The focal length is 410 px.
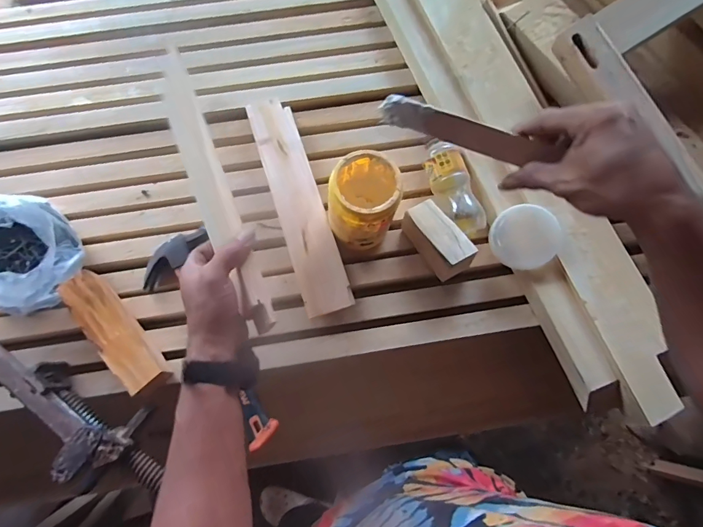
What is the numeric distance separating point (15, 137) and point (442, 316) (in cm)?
76.6

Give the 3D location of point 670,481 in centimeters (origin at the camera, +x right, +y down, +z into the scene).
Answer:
(102.5, 70.6, 138.7)

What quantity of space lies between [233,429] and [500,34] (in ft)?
2.348

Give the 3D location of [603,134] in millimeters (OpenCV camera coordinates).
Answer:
(201, -104, 341)

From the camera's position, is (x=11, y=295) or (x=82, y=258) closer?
(x=11, y=295)

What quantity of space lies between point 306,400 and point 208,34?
67.0 centimetres

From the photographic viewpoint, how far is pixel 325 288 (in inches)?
22.91

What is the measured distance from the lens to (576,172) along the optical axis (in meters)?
0.356

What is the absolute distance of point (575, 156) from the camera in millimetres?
360

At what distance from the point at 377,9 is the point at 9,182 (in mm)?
667

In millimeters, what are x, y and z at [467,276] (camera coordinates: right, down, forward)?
(169, 20, 615)

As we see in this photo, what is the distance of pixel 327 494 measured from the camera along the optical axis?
131.6cm

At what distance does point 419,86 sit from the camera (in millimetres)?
697

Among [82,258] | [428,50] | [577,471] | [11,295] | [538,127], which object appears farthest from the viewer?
[577,471]

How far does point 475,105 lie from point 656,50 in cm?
31.0

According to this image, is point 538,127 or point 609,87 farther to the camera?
point 609,87

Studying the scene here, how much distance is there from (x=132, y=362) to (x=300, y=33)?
0.617 metres

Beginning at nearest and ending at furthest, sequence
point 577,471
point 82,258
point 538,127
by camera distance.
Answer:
point 538,127 → point 82,258 → point 577,471

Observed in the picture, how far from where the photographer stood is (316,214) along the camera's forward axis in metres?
0.608

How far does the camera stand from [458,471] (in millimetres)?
590

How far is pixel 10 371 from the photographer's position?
0.471 m

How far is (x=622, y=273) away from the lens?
0.581m

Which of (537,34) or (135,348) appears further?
(537,34)
